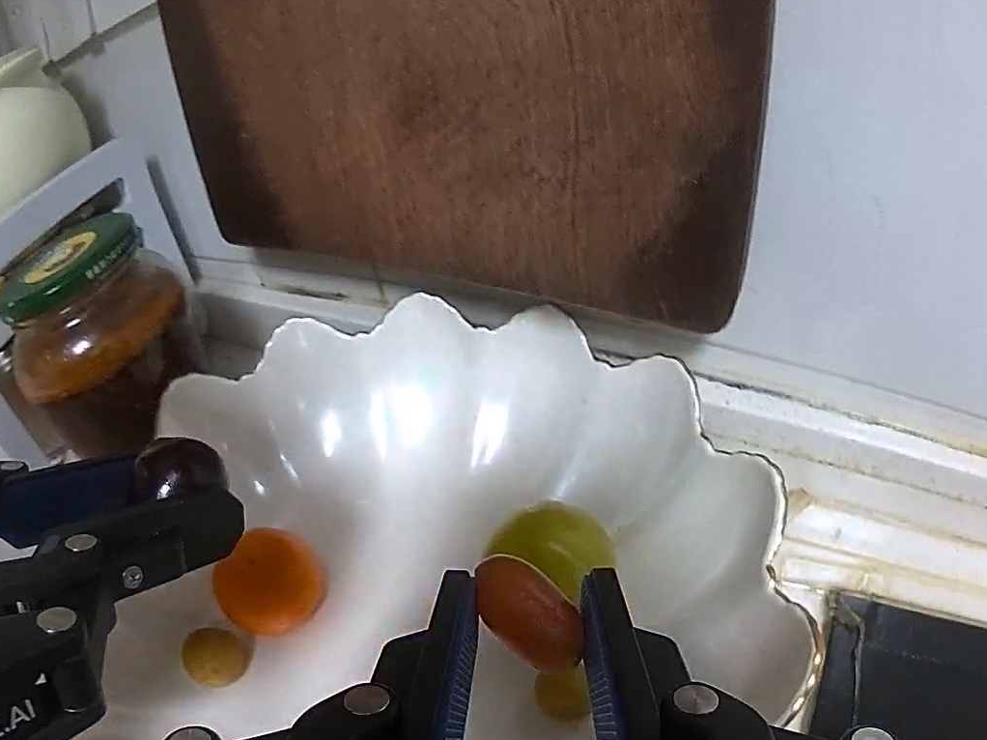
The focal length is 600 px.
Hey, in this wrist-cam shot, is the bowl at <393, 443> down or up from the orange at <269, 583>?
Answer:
up
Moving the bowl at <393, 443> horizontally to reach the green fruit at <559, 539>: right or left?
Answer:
right
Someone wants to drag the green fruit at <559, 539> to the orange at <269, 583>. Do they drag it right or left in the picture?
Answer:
left
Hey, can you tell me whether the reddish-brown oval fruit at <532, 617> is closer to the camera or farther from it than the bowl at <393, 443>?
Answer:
closer
